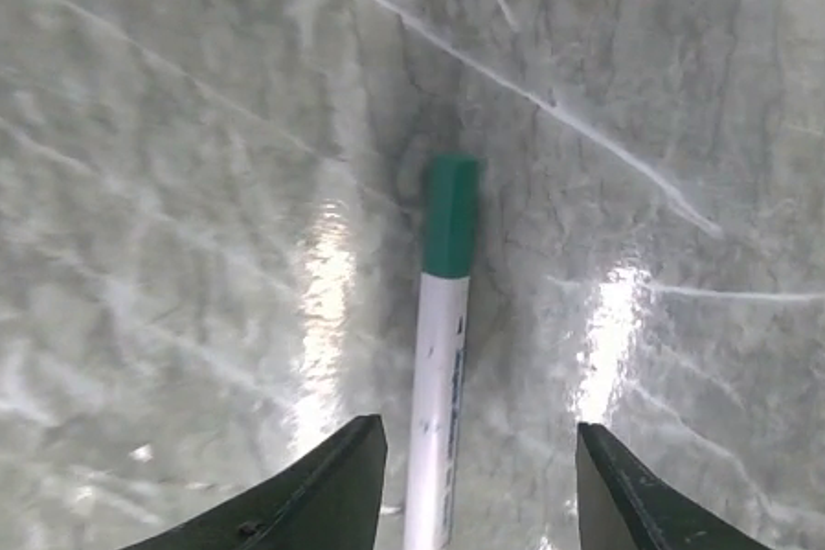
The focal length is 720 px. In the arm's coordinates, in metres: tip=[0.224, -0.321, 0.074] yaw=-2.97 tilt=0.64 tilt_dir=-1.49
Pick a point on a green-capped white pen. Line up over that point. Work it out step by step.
Green-capped white pen: at (438, 365)
Where the gripper would land: (475, 364)
Offset right in the image ≈ -0.011 m
Offset up in the image ≈ 0.000 m
Image right, in the arm's axes = (cos(yaw), sin(yaw)) = (cos(-2.97), sin(-2.97)) = (-0.985, -0.171)
Image up, in the arm's axes = (-sin(yaw), cos(yaw)) = (0.171, -0.985)
Move = offset right × image right + offset up × image up = -0.011 × (-0.985, -0.171) + 0.000 × (0.171, -0.985) = (0.011, 0.002) m
New position = tip + move = (0.224, -0.321) + (0.011, 0.002) = (0.235, -0.319) m
Length of the move = √(0.011² + 0.002²) = 0.011 m
Lined up to begin with (within 0.02 m)? 0.011 < 0.02, so yes
